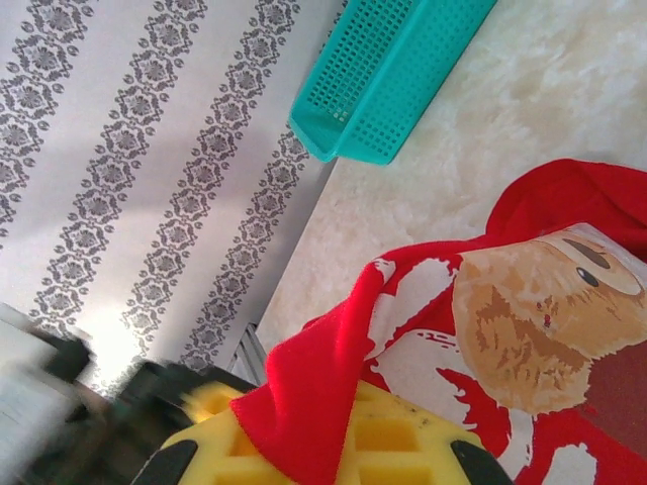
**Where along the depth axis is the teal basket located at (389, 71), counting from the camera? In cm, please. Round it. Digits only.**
49

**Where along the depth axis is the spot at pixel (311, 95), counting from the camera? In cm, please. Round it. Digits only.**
72

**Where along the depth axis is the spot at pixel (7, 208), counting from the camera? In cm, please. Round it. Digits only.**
60

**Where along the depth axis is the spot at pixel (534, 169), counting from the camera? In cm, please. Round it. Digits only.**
36

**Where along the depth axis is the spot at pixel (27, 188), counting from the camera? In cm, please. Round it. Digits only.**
60

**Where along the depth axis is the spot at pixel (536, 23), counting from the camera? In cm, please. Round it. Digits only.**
45

